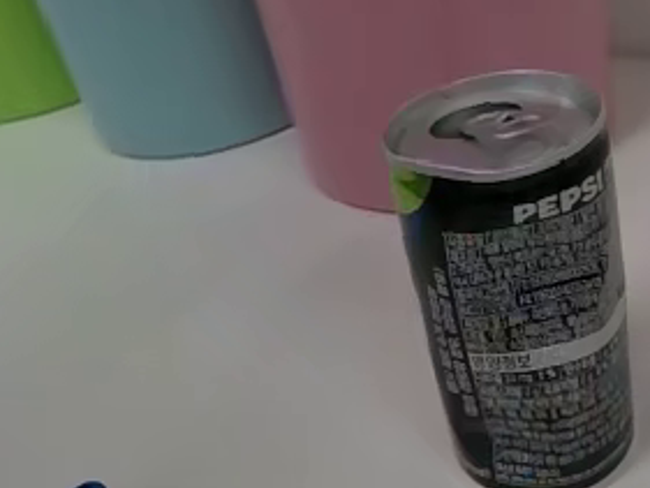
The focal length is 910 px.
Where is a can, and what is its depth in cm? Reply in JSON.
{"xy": [510, 218], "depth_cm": 19.9}
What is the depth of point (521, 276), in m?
0.209
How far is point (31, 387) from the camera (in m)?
0.331
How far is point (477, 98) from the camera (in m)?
0.225
